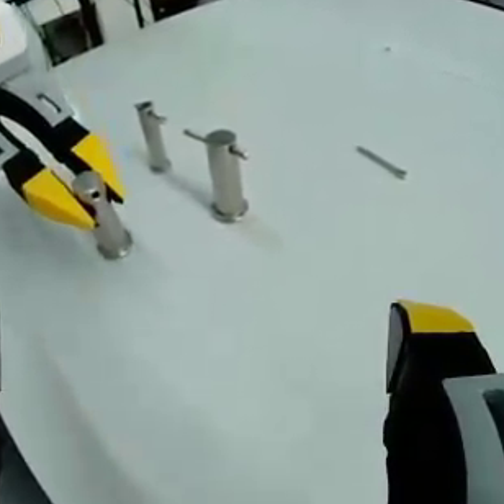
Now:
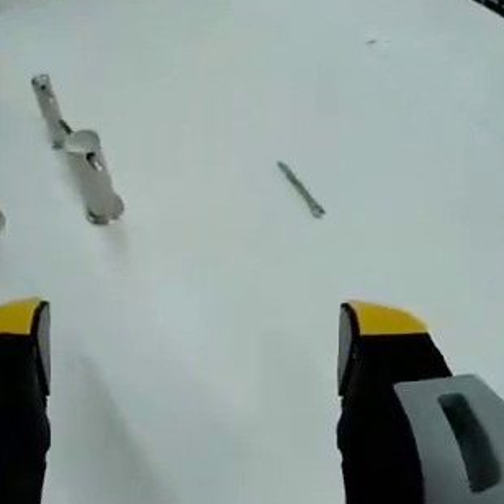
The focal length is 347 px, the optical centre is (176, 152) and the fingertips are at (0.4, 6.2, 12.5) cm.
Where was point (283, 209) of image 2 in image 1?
[373, 180]
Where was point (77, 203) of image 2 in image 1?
[199, 211]
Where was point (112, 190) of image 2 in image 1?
[239, 186]
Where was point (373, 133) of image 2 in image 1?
[415, 113]
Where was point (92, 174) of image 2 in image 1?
[230, 166]
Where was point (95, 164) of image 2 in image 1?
[240, 153]
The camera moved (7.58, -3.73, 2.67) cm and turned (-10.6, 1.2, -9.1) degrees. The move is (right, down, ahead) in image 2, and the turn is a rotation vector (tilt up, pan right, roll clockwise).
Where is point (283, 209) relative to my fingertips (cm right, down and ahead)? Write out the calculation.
Match in image 1: (373, 180)
Lens distortion: too large to triangulate
Depth ~ 21.8 cm
Right of the camera ~ 7.0 cm
Down from the camera ~ 3.7 cm
Offset = (right, down, depth) - fingertips = (7.0, 3.7, 21.8) - (0.4, 6.2, 12.5) = (6.6, -2.5, 9.3) cm
Would closing now pinch that exact spot? no
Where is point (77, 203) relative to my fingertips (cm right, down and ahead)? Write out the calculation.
Match in image 1: (199, 211)
Lens distortion: small
With the camera's turn undone = (199, 211) rotated by (10.6, -1.2, 9.1) degrees = (187, 149)
Parallax in x = 187 - 77 = 110 px
Pixels from centre = 187 - 176 = 11 px
Depth = (focal length * move right - pixels from centre * move ahead) / parallax = (347 * 7.58 - 11 * 2.67) / 110 = (2630.26 - 29.37) / 110 = 2600.89 / 110 = 23.6 cm
Right of the camera ~ -6.9 cm
Down from the camera ~ 3.6 cm
Offset = (right, down, depth) - fingertips = (-6.9, 3.6, 23.6) - (0.4, 6.2, 12.5) = (-7.3, -2.6, 11.1) cm
Would closing now pinch that exact spot? no
